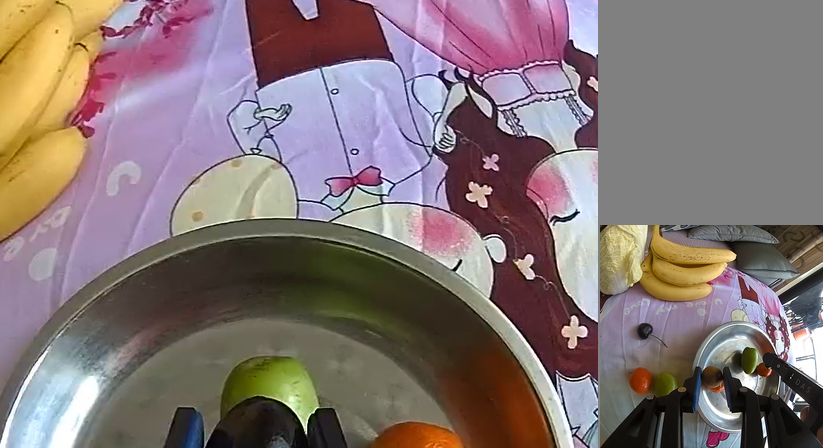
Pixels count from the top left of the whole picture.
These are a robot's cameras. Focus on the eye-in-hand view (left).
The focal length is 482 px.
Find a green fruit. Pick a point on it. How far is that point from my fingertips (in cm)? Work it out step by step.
Where the fingertips would meet: at (252, 427), depth ~ 12.9 cm
Green fruit: at (271, 381), depth ~ 16.5 cm
Forward = object depth - fingertip depth = 16.5 - 12.9 = 3.6 cm
Right of the fingertips ~ 0.7 cm
Down from the fingertips ~ -0.6 cm
Total distance = sqrt(forward**2 + right**2 + down**2) = sqrt(3.6**2 + 0.7**2 + (-0.6)**2) = 3.7 cm
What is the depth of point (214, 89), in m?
0.253
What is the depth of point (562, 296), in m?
0.180
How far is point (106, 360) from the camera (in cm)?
20.0
